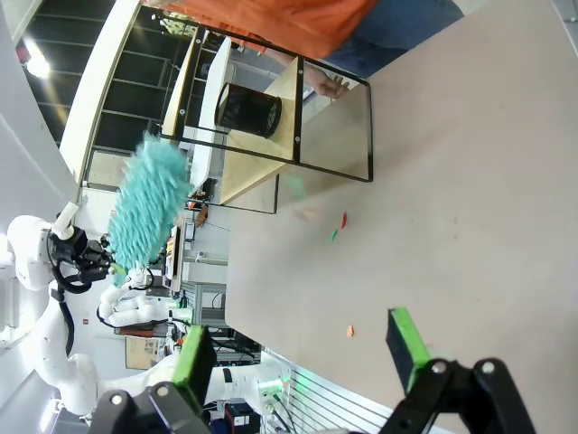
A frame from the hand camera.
How far would I have to move to get from the teal duster located at column 149, row 204 to the shelf located at column 270, row 172 in a straight line? Answer: Approximately 21.3 centimeters.
Range to the shelf located at column 270, row 172? Answer: 55.9 centimeters.
Which is farther out, point column 155, row 191 or point column 74, row 303? Answer: Looks like point column 74, row 303.
I need to know: is the teal duster located at column 149, row 204 over 76 centimeters from the camera? Reply YES or NO. Answer: NO
Depth-wise, point column 438, row 272 or point column 339, row 137: which comes first? Answer: Point column 438, row 272, by the look of it.
What distance is point column 359, row 162 from the camera at? Answer: It's about 59.6 centimeters away.
From point column 74, row 303, how far is point column 359, row 162? Answer: Roughly 574.1 centimeters in a straight line.
Need depth of point column 525, row 61 from the camera. Answer: About 29.8 centimeters from the camera.
